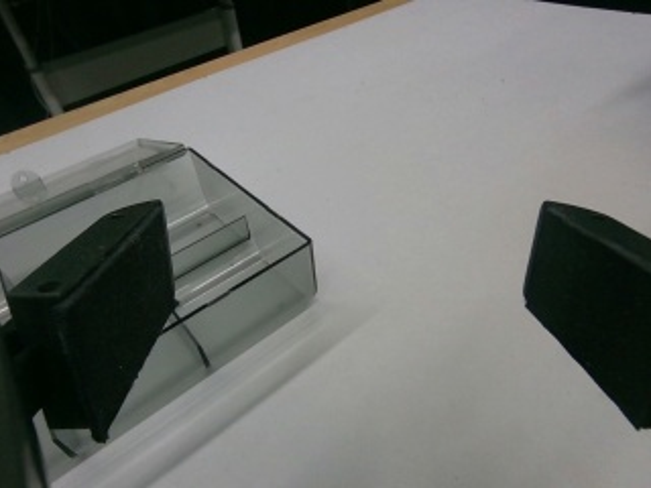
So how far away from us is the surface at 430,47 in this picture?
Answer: 480 mm.
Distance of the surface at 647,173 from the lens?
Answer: 276 mm.
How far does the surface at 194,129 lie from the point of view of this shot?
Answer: 391 mm.
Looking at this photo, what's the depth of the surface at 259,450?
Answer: 172 mm.
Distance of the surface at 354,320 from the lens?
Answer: 216 mm.
